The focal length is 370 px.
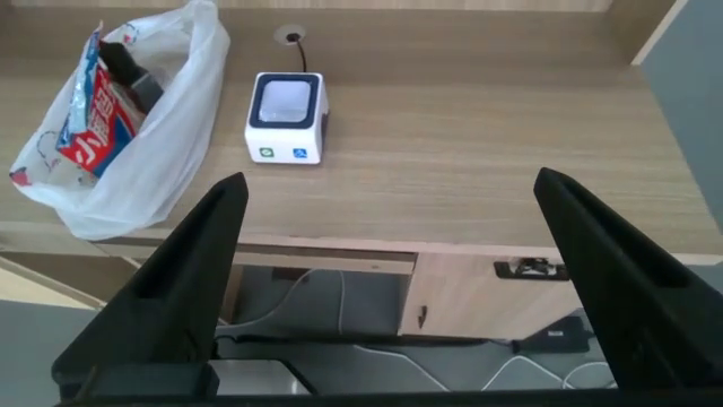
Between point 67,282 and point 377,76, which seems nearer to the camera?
point 377,76

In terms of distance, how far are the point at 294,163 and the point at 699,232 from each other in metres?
0.509

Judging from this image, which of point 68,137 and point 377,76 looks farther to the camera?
point 377,76

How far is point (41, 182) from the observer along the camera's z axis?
406 mm

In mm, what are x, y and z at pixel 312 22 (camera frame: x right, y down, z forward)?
(-89, -330, 675)

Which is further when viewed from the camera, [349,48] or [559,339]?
[559,339]

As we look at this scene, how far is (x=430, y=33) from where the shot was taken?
2.122 feet

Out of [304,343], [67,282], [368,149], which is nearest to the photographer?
[368,149]

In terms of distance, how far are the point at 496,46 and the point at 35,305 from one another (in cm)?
148.2

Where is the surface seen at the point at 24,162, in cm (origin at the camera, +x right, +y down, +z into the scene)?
(-38.3, -4.5, 41.5)

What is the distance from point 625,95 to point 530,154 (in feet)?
0.664

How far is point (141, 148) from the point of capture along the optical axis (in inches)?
16.97

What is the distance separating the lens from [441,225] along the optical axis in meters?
0.449

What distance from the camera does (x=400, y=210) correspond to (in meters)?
0.461

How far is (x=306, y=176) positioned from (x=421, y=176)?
0.498 ft

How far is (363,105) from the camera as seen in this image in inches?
21.90

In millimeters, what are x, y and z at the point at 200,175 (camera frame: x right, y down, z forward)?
(-218, -36, 499)

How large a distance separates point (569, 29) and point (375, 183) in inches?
18.49

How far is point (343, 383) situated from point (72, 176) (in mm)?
824

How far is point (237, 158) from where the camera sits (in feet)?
1.681

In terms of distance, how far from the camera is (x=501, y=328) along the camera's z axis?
2.801 ft

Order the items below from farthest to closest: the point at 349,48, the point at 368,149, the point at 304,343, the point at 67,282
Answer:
the point at 304,343, the point at 67,282, the point at 349,48, the point at 368,149

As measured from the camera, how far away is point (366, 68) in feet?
1.974
